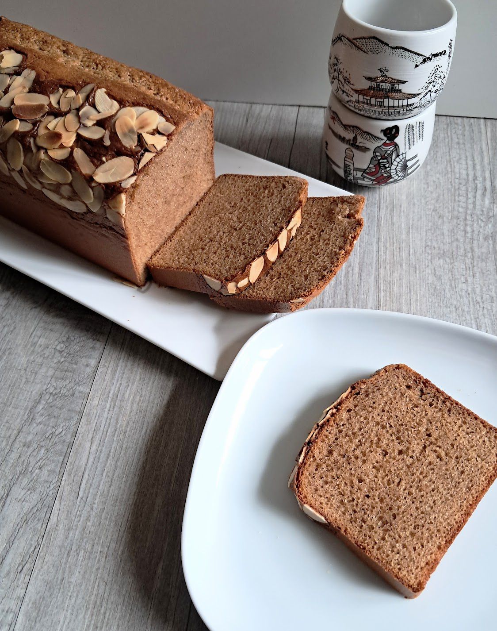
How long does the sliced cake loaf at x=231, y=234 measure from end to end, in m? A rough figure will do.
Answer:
That's around 0.11 m.
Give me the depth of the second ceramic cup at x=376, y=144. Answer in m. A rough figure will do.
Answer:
0.53 m, roughly.
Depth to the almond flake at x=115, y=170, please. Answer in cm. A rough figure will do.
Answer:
Roughly 47 cm.
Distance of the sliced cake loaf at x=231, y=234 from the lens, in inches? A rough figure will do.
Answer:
It's 20 in away.
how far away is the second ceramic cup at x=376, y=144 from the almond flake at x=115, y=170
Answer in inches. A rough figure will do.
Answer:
approx 7 in
